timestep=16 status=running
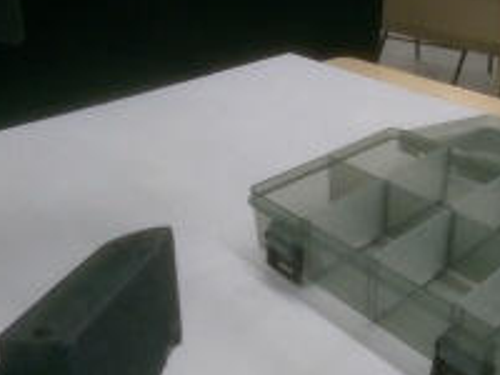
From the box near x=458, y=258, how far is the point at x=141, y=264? 24.2 centimeters.
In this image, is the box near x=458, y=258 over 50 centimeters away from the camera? No.
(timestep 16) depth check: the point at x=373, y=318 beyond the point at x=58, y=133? No.
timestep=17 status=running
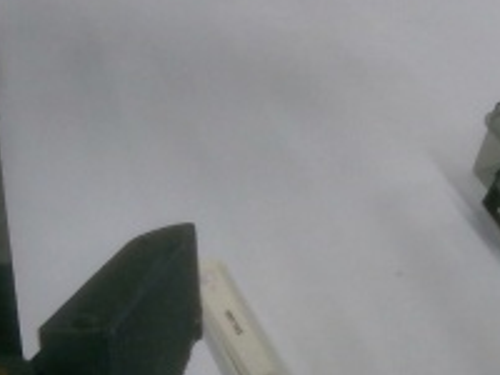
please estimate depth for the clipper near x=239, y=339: 19.4 centimeters.
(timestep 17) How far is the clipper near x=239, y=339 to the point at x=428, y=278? 8.3 centimeters.
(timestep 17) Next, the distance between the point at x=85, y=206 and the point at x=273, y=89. 11.8 centimeters.
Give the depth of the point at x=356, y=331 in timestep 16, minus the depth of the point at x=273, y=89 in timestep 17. -4.0 centimeters.
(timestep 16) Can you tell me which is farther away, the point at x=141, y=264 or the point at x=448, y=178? The point at x=448, y=178.
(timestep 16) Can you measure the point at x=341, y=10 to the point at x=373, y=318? 117.0 centimeters.
